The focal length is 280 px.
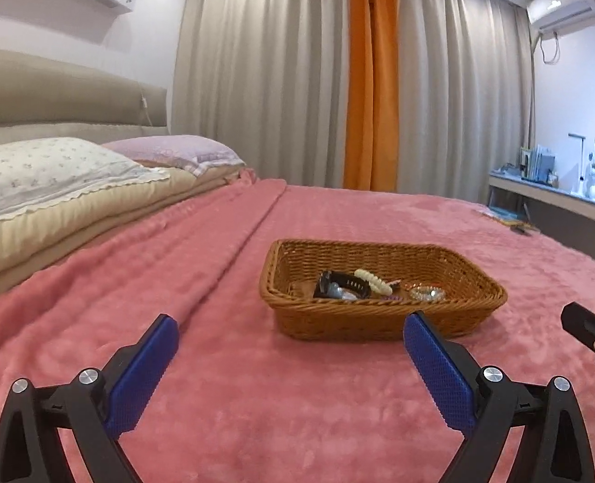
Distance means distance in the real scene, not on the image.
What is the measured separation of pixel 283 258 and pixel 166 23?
7.362 ft

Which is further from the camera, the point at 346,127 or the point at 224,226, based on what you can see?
the point at 346,127

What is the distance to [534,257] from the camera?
55.1cm

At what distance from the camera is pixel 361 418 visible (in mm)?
188

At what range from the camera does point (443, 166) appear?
197.3 cm

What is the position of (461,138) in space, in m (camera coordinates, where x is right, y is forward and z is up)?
(1.320, 1.884, 0.819)

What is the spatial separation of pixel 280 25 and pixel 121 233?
6.841 feet

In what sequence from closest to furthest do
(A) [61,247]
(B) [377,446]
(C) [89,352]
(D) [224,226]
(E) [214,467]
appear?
(E) [214,467] → (B) [377,446] → (C) [89,352] → (A) [61,247] → (D) [224,226]

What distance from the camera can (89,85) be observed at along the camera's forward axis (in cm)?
83.4

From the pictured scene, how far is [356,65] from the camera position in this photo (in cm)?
179.5

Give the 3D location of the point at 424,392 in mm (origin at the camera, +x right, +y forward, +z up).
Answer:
(113, 209, -135)

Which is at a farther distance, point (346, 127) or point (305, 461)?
point (346, 127)

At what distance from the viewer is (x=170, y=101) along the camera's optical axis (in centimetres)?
191.0

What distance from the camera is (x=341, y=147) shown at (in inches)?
77.82

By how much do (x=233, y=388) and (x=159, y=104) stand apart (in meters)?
1.737

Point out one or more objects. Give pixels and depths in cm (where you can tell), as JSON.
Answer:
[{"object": "pink blanket", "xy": [274, 416], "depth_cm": 18.7}, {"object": "air conditioner", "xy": [562, 2]}, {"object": "clear beaded bracelet", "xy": [426, 293]}, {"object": "orange strip", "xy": [367, 71], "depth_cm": 178.7}, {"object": "floral pillow", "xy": [16, 177]}, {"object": "shallow wicker basket", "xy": [384, 324], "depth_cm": 26.9}]

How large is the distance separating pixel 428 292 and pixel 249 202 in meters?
0.709

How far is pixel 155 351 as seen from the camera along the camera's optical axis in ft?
0.284
